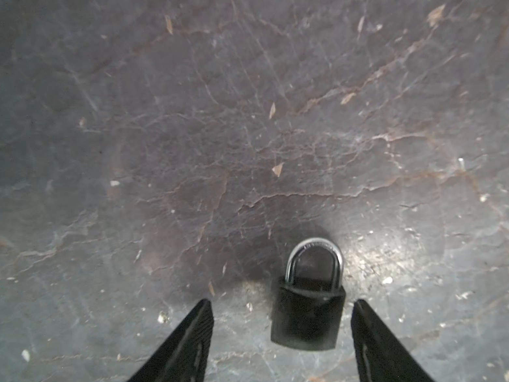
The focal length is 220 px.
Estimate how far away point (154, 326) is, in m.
0.12
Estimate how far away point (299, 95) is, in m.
0.10
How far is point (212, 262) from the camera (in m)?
0.11
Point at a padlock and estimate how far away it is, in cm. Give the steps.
Location: (309, 300)
Opposite edges: (278, 287), (344, 300)
Size in the image = √((344 − 278)² + (300 − 287)²) = 67 px
Actual size ≈ 3.1 cm
Depth = focal length × actual size ÷ size in the image = 220 × 3.1 ÷ 67 = 10.2 cm
